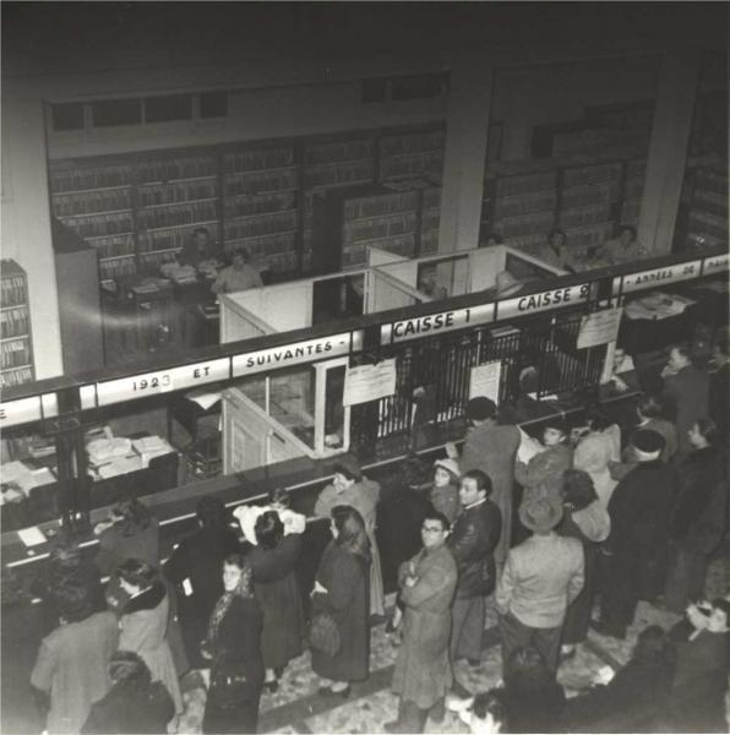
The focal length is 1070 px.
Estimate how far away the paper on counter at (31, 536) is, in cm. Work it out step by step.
Opposite edges: (19, 540), (43, 532)
Physical span ≈ 15.2 cm
Apparent span = √((43 - 19)² + (540 - 532)²) = 25 px
Distance from the camera = focal length · physical span / apparent span = 1070 · 15.2 / 25 = 650.6 cm
